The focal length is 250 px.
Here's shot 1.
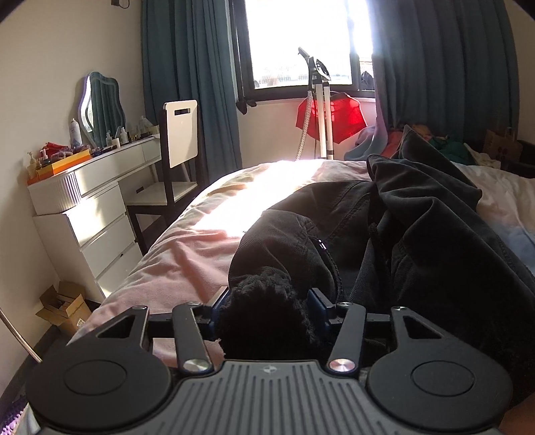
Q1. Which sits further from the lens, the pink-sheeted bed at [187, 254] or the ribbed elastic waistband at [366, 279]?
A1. Comparing the pink-sheeted bed at [187, 254] and the ribbed elastic waistband at [366, 279], the more distant object is the pink-sheeted bed.

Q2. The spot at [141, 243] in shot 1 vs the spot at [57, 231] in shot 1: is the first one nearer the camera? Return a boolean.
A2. false

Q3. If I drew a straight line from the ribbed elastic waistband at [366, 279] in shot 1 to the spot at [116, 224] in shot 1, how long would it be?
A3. The real-world distance between the ribbed elastic waistband at [366, 279] in shot 1 and the spot at [116, 224] in shot 1 is approximately 47.9 inches.

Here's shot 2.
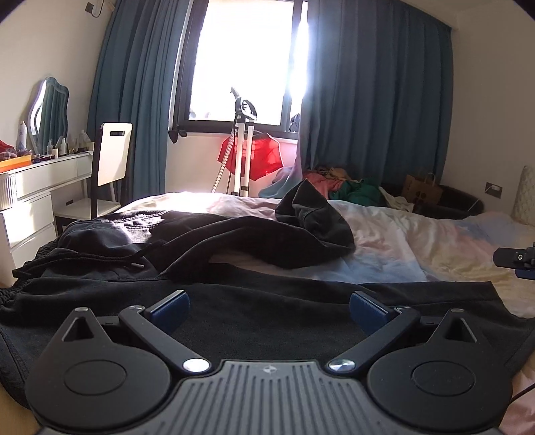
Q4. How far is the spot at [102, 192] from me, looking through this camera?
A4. The spot at [102, 192] has a depth from the camera of 65.4 inches.

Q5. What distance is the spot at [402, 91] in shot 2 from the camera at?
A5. Relative to the camera, the spot at [402, 91] in shot 2 sits at a depth of 62.9 inches.

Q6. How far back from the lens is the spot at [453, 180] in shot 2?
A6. Looking through the camera, the spot at [453, 180] in shot 2 is about 67.8 inches away.

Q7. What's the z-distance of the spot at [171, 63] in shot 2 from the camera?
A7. From the lens, the spot at [171, 63] in shot 2 is about 58.6 inches away.

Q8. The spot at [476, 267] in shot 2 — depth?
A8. The depth at the spot at [476, 267] in shot 2 is 23.0 inches.

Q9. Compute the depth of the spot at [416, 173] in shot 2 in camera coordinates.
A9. The distance from the camera to the spot at [416, 173] in shot 2 is 73.0 inches.

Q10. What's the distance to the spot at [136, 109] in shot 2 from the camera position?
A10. The photo places the spot at [136, 109] in shot 2 at a depth of 62.1 inches.

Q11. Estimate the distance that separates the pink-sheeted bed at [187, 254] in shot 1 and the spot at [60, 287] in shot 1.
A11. The Euclidean distance from the pink-sheeted bed at [187, 254] in shot 1 to the spot at [60, 287] in shot 1 measures 50.4 inches.

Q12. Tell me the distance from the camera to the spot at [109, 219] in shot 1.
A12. Relative to the camera, the spot at [109, 219] in shot 1 sits at a depth of 41.3 inches.

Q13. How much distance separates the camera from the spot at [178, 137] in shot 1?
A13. The camera sees the spot at [178, 137] in shot 1 at a depth of 49.0 inches.

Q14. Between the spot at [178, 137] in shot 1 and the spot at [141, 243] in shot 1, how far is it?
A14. The spot at [141, 243] in shot 1 and the spot at [178, 137] in shot 1 sit about 29.3 inches from each other.

